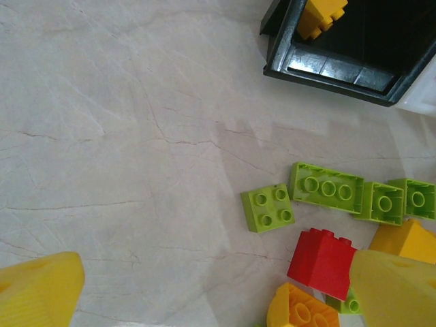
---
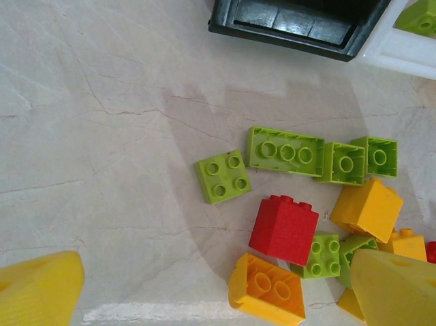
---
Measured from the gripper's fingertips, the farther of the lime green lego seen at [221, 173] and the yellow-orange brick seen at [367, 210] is the yellow-orange brick.
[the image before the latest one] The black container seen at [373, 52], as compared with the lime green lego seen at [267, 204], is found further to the right in the image.
